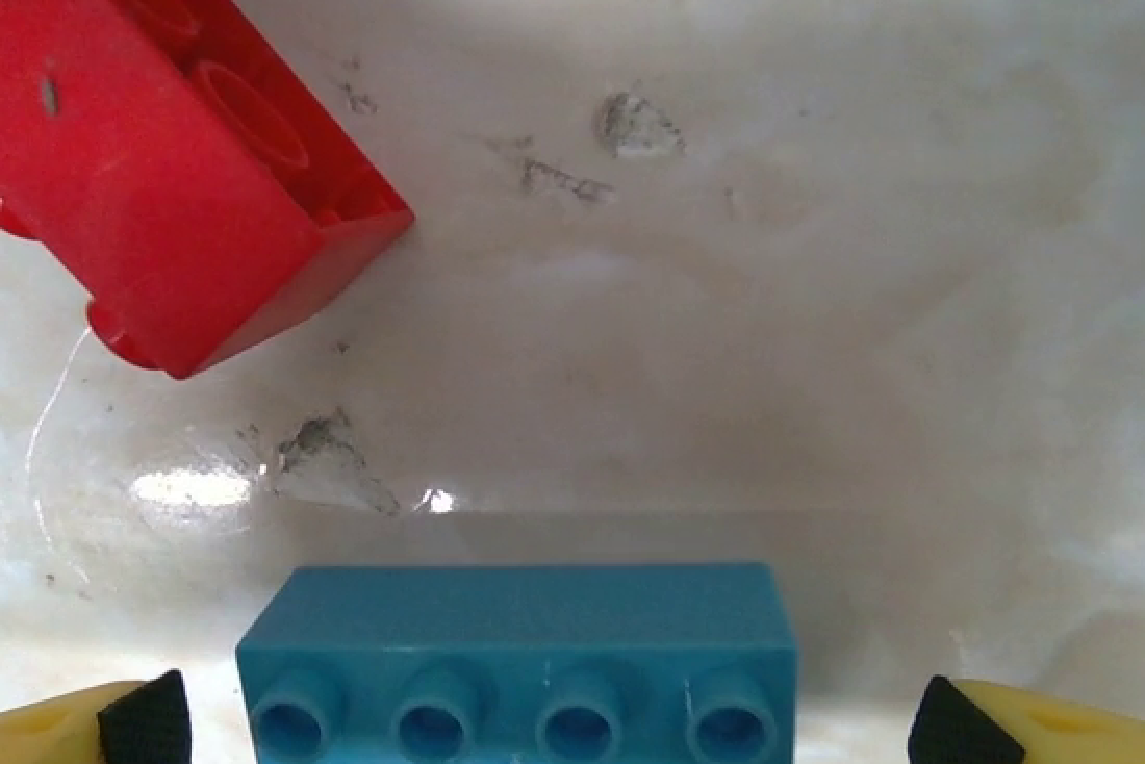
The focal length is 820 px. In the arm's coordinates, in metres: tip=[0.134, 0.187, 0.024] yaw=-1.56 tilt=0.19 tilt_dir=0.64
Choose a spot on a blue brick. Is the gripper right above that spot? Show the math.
Blue brick: at (517, 727)
Spot straight below the gripper: (547, 722)
Error right in the picture ≈ -0.003 m
Error up in the picture ≈ -0.002 m
Picture right, in the arm's axes = (cos(yaw), sin(yaw)) = (cos(-1.56), sin(-1.56)) = (0.011, -1.000)
Picture up, in the arm's axes = (-sin(yaw), cos(yaw)) = (1.000, 0.011)
Move = error right × picture right + error up × picture up = -0.003 × (0.011, -1.000) + (-0.002) × (1.000, 0.011) = (-0.002, 0.003) m
New position = tip + move = (0.134, 0.187) + (-0.002, 0.003) = (0.132, 0.190) m
Distance to move = √((-0.002)² + 0.003²) = 0.004 m
Lined up (within 0.02 m)? 0.004 < 0.02, so yes
